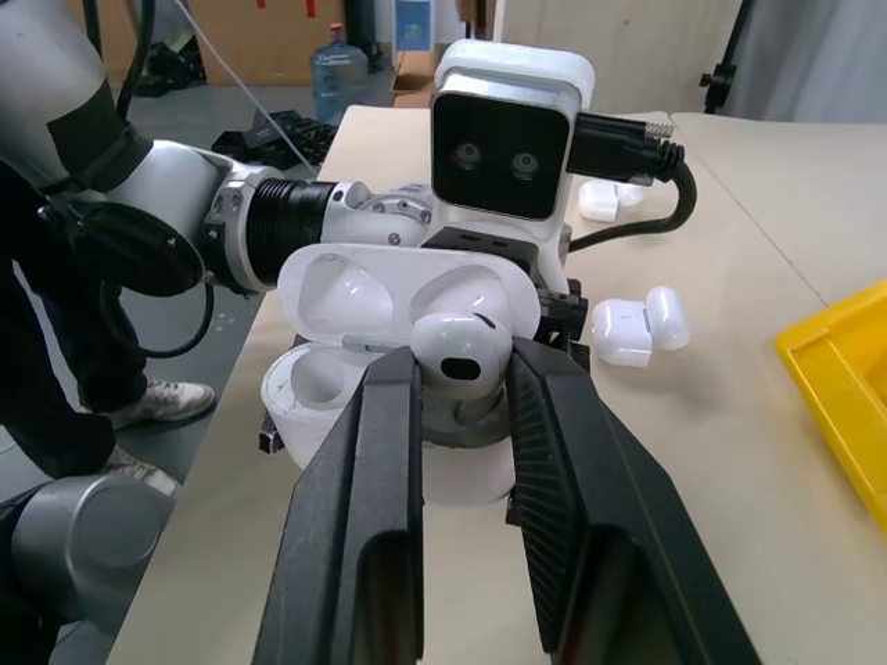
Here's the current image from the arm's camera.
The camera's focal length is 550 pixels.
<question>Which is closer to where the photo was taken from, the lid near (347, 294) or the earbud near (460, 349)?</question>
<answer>the earbud</answer>
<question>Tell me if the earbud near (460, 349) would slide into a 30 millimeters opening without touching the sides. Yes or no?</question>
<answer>yes</answer>
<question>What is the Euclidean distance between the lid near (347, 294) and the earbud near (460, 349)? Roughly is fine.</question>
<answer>approx. 0.04 meters</answer>
